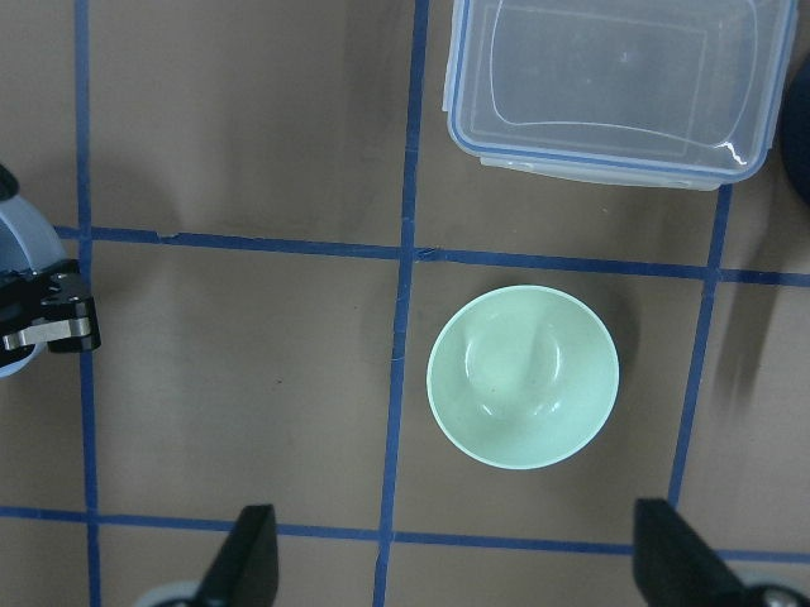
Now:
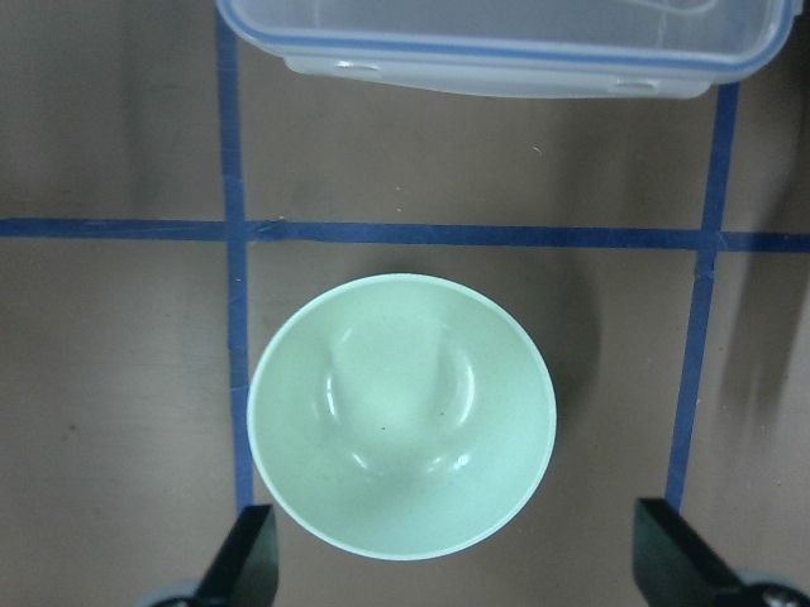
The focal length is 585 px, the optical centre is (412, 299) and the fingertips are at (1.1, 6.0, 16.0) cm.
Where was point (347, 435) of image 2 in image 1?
[472, 393]
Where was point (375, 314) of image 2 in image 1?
[497, 312]
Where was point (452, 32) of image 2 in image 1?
[578, 150]
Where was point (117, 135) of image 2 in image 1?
[335, 188]
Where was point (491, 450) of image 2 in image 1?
[570, 403]
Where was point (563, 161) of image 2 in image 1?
[621, 219]
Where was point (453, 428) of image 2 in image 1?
[541, 390]
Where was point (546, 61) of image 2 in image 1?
[629, 169]
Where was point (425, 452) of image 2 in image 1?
[522, 406]
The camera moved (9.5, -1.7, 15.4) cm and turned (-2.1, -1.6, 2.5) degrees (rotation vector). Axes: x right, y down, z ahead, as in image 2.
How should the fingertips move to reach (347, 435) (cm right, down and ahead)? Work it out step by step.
Same point in image 1: (472, 393)
Lens distortion: small
Corrected for the turn = (472, 393) rotated by (2.1, 1.6, -2.5) degrees = (492, 368)
Parallax in x = 492 - 347 = 145 px
Pixels from centre = 492 - 412 = 80 px
Depth = (focal length * move right - pixels from centre * move ahead) / parallax = (585 * 9.5 - 80 * 15.4) / 145 = (5557.5 - 1232) / 145 = 4325.5 / 145 = 29.8 cm
Right of the camera = (x - centre x) * depth / focal length = (347 - 412) * 29.8 / 585 = -3.3 cm
Down from the camera = (y - centre y) * depth / focal length = (435 - 299) * 29.8 / 585 = 6.9 cm
Offset = (right, down, depth) - fingertips = (-3.3, 6.9, 29.8) - (1.1, 6.0, 16.0) = (-4.4, 0.9, 13.8) cm
If I closed now, would that point be between the fingertips? no
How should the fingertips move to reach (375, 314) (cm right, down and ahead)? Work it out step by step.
Same point in image 1: (497, 312)
Lens distortion: small
Corrected for the turn = (497, 312) rotated by (2.1, 1.6, -2.5) degrees = (514, 286)
Parallax in x = 514 - 375 = 139 px
Pixels from centre = 514 - 412 = 102 px
Depth = (focal length * move right - pixels from centre * move ahead) / parallax = (585 * 9.5 - 102 * 15.4) / 139 = (5557.5 - 1570.8) / 139 = 3986.7 / 139 = 28.7 cm
Right of the camera = (x - centre x) * depth / focal length = (375 - 412) * 28.7 / 585 = -1.8 cm
Down from the camera = (y - centre y) * depth / focal length = (314 - 299) * 28.7 / 585 = 0.7 cm
Offset = (right, down, depth) - fingertips = (-1.8, 0.7, 28.7) - (1.1, 6.0, 16.0) = (-2.9, -5.3, 12.7) cm
If I closed now, would that point be between the fingertips? no
